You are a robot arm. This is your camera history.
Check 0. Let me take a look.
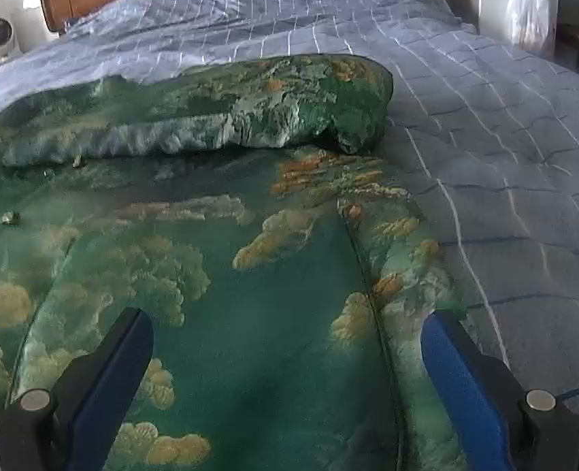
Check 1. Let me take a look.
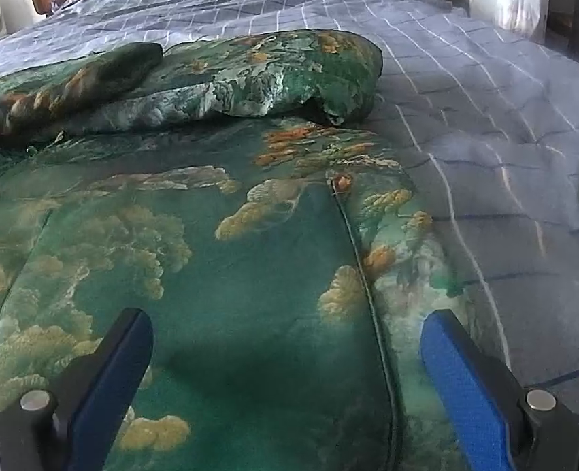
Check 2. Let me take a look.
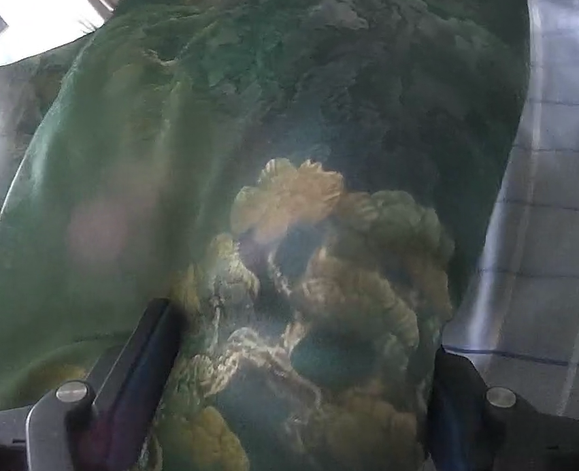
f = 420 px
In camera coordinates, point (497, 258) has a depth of 0.204 m.
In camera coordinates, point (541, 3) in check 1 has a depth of 1.316 m.
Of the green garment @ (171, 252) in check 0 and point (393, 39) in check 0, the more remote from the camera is point (393, 39) in check 0.
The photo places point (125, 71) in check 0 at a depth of 0.666 m.
